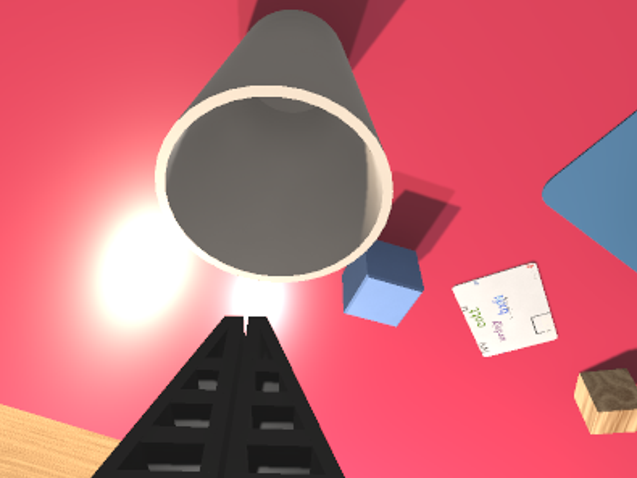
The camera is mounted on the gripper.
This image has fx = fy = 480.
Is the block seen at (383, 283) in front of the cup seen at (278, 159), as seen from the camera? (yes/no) No.
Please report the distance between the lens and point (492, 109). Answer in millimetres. 241 millimetres.
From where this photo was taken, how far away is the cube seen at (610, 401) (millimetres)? 362 millimetres.
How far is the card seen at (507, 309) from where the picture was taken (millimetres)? 336 millimetres.
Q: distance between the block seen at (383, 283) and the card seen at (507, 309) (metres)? 0.117 metres.
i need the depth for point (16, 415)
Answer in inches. 64.0 inches.
